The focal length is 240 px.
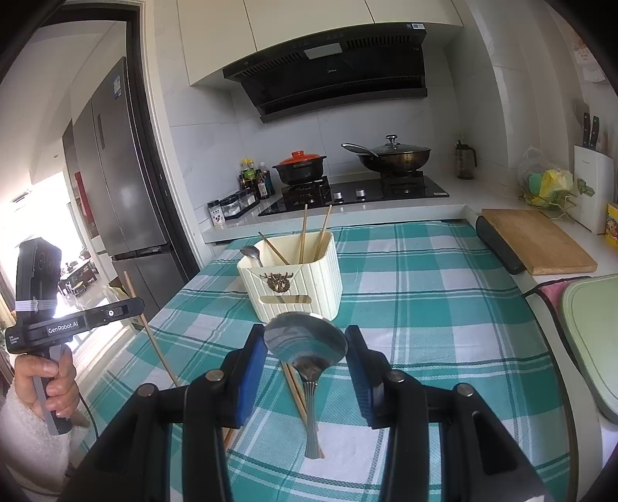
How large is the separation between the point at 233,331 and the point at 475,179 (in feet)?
3.934

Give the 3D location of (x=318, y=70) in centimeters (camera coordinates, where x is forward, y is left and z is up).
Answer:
(82.4, -6.6, 91.7)

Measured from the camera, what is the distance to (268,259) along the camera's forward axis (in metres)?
0.491

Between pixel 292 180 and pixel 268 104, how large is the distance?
1.586 ft

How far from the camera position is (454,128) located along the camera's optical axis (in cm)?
90.8

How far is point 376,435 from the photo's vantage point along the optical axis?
219 millimetres

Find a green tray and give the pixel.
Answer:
(591, 328)

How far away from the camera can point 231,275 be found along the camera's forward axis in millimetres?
676

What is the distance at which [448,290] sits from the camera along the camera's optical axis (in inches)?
15.85

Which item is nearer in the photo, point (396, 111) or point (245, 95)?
point (396, 111)

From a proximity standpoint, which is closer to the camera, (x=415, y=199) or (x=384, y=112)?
(x=415, y=199)

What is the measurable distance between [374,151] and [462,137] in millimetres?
611

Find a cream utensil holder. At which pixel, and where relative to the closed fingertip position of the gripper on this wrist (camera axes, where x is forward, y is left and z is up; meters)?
(296, 276), offset (0.246, 0.014, 0.021)

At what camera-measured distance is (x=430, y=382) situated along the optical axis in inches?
10.20

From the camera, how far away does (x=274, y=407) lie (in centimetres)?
28.4

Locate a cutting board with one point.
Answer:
(537,241)

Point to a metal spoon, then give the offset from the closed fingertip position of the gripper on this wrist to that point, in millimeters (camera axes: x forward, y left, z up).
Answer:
[306, 340], offset (-28, 0, 4)

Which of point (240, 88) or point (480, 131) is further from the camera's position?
point (240, 88)

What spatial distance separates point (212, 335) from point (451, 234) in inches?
26.46

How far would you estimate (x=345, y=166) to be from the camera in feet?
3.996

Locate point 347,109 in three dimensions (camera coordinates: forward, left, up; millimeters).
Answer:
(1045, -227, 839)
